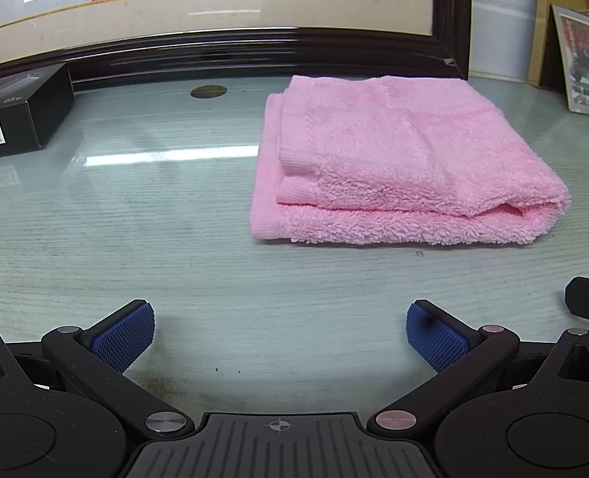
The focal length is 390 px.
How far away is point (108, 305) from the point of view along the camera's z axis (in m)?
0.165

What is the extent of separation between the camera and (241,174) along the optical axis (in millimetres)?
246

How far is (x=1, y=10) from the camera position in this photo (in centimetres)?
29.7

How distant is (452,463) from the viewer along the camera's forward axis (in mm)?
48

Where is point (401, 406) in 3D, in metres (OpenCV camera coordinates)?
(0.020, 0.032, 0.068)

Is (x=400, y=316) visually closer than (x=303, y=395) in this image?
No

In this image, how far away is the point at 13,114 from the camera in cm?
24.0

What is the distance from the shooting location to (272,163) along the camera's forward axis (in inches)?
9.07

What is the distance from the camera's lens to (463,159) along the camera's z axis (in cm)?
21.0

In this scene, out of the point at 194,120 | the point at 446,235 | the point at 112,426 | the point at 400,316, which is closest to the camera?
the point at 112,426

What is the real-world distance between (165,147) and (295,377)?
19.9 cm

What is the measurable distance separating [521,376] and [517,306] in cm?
10.1

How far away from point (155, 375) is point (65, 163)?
0.197 metres

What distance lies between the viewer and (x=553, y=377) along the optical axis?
0.066 metres

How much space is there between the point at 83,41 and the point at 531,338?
1.517 ft

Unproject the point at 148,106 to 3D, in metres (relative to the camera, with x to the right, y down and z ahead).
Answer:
(-0.134, -0.121, 0.326)

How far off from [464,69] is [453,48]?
0.028 m

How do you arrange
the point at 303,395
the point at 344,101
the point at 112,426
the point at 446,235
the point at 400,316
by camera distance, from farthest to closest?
the point at 344,101, the point at 446,235, the point at 400,316, the point at 303,395, the point at 112,426

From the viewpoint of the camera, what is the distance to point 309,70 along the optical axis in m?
0.373

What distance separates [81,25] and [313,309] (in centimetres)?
38.3

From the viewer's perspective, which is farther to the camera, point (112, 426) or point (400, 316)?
point (400, 316)

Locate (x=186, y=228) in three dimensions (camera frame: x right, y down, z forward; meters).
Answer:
(-0.059, -0.005, 0.206)

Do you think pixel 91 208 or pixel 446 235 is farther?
pixel 91 208
